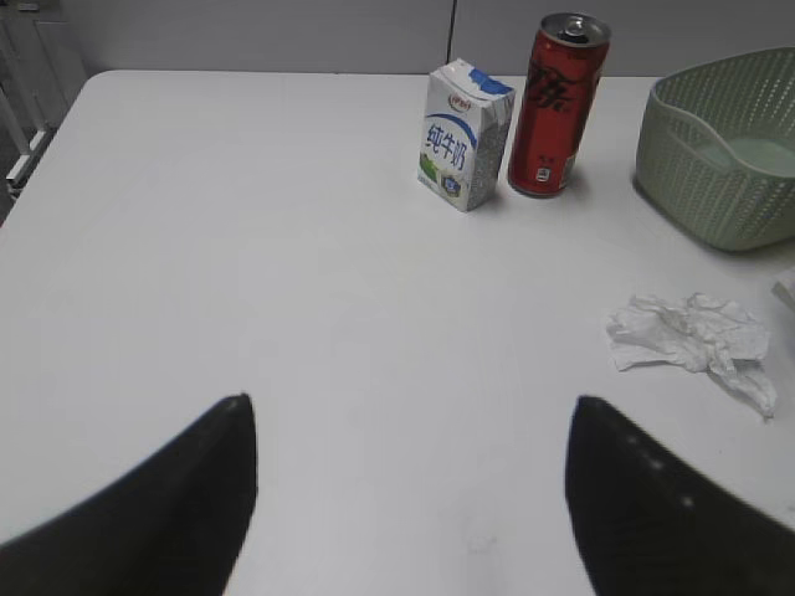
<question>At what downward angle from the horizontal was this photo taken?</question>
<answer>47 deg</answer>
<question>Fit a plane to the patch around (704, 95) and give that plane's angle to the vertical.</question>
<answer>12 deg</answer>
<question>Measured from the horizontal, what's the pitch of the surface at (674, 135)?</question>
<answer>83 deg</answer>
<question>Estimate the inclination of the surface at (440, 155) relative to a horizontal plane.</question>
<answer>89 deg</answer>
